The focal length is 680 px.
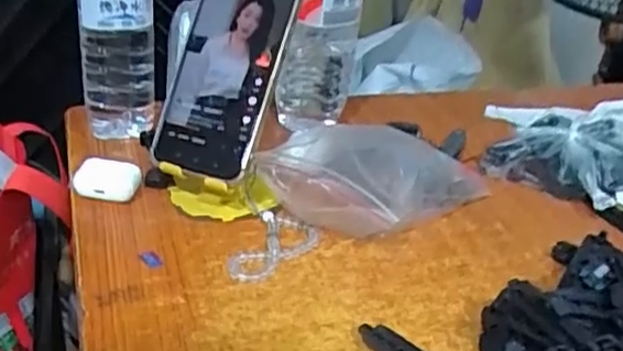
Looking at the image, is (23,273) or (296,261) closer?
(296,261)

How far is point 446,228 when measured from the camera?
21.75 inches

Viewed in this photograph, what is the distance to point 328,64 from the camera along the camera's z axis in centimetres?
65.4

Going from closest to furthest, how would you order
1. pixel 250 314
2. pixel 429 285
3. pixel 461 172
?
pixel 250 314, pixel 429 285, pixel 461 172

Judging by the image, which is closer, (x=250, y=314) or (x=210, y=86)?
(x=250, y=314)

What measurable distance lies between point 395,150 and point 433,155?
0.035m

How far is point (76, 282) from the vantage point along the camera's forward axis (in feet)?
1.424

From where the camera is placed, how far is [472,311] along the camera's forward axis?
45.8cm

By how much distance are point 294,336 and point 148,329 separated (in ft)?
0.297

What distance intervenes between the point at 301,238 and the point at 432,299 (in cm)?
10.5

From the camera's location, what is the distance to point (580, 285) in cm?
42.4

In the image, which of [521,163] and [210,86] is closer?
[210,86]

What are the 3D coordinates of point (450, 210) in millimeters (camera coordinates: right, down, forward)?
(113, 31, 576)

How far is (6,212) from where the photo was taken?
0.578 m

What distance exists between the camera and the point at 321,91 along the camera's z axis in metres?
0.670

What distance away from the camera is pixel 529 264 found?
0.528 m

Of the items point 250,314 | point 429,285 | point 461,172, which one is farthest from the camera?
point 461,172

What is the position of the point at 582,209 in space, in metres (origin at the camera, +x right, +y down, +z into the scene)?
(0.227, 0.031, 0.604)

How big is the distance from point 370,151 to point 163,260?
20.3cm

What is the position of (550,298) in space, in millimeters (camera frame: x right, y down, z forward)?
(130, 69, 384)

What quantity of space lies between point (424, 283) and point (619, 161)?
25.4cm

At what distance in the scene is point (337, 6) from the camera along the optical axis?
620 millimetres

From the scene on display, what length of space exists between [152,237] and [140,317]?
0.092m
